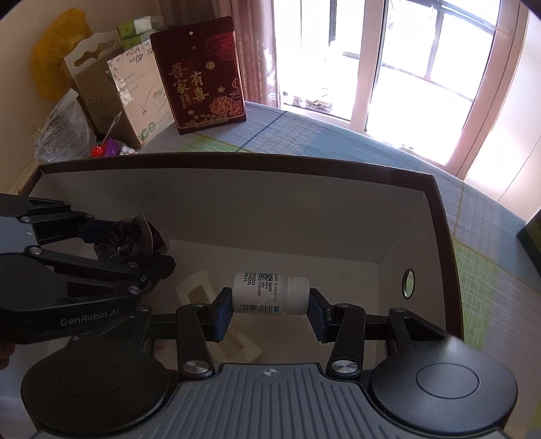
**Question:** Could you estimate how far pixel (102, 339) is from the camera? No need to be exact.
**Answer:** 6 cm

**Question:** Would you say pixel (163, 333) or pixel (285, 67) is farther from the camera?
**Answer:** pixel (285, 67)

**Question:** Tell me the distance from the camera to pixel (351, 93). No need to be exact.
**Answer:** 130 cm

**Question:** Using depth, how far is pixel (369, 63) from pixel (285, 67)? No need to be exact.
**Answer:** 51 cm

**Question:** For this image, determine the depth of pixel (355, 164). No need to be exact.
**Answer:** 14 cm

**Question:** So is pixel (251, 163) further from the camera than 7 cm, would you say?
**Answer:** yep

